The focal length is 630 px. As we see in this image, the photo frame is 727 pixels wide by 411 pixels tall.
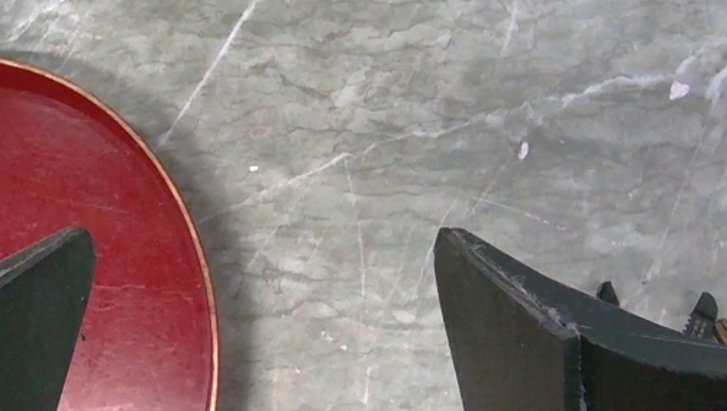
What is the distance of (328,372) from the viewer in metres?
0.298

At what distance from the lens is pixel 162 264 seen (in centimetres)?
30.4

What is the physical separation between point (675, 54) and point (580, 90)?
4.6 cm

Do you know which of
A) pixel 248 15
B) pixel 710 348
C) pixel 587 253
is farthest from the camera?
pixel 248 15

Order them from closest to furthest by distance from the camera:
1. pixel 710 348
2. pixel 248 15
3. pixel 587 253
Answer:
pixel 710 348, pixel 587 253, pixel 248 15

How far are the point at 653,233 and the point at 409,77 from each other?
13.1cm

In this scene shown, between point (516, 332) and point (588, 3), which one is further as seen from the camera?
point (588, 3)

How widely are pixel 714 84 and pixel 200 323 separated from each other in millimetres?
263

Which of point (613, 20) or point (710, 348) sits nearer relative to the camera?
point (710, 348)

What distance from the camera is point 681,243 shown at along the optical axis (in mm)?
297

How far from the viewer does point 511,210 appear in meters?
0.302

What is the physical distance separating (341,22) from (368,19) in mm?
14

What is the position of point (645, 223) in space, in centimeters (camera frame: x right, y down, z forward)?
(12.4, 0.7, 29.8)

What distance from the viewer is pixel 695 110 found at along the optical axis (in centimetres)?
30.3

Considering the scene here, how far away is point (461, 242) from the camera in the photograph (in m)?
0.135

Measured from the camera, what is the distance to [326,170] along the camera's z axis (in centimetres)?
30.8

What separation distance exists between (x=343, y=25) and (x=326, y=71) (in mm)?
26

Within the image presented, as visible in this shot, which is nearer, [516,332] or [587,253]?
[516,332]

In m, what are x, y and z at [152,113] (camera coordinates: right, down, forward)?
(-0.110, -0.048, 0.316)

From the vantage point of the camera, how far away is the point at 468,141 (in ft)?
1.004

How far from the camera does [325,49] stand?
31.4cm

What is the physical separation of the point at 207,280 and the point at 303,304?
5.0cm

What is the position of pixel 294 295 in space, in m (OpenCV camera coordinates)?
(-0.034, 0.043, 0.302)
